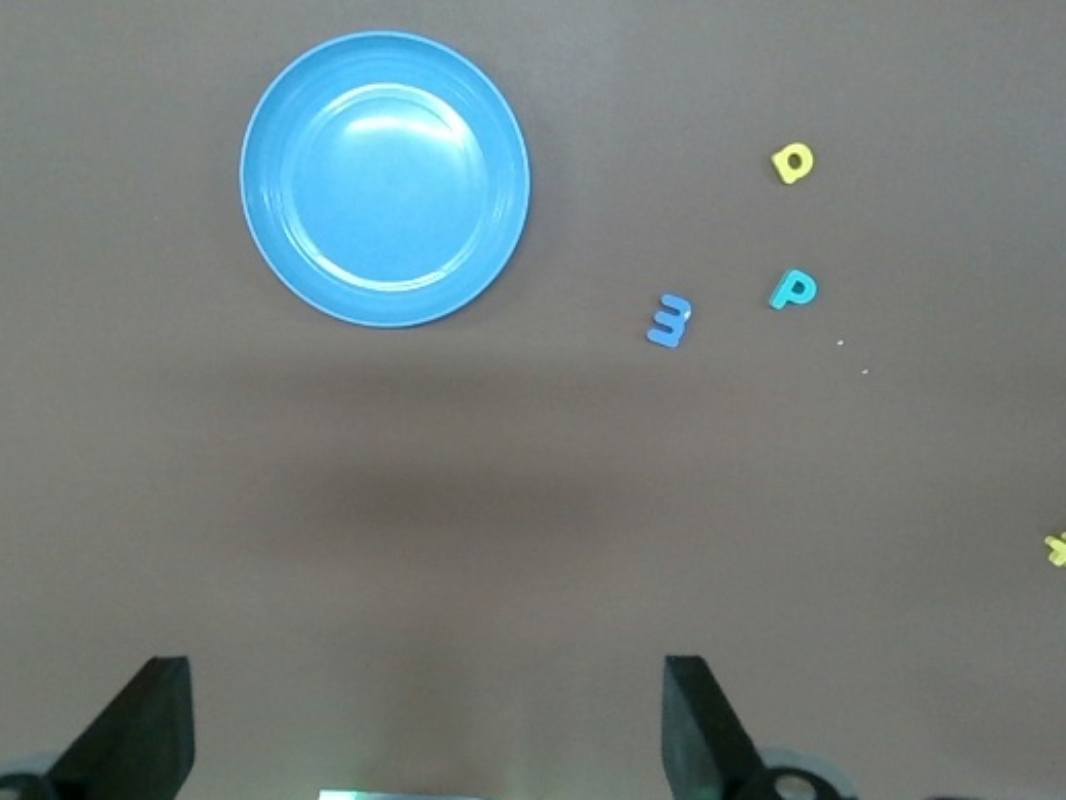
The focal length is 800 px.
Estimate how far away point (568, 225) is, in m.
0.577
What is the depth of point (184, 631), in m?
0.650
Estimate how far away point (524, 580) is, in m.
0.641
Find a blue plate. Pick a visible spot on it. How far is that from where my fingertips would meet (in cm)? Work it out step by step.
Where the fingertips would meet: at (430, 674), depth ~ 16.4 cm
Blue plate: at (384, 161), depth ~ 56.2 cm
Forward = object depth - fingertip depth = 56.2 - 16.4 = 39.8 cm
Right of the fingertips ~ -5.7 cm
Down from the fingertips ~ -21.0 cm
Distance = sqrt(forward**2 + right**2 + down**2) = sqrt(39.8**2 + (-5.7)**2 + (-21.0)**2) = 45.4 cm
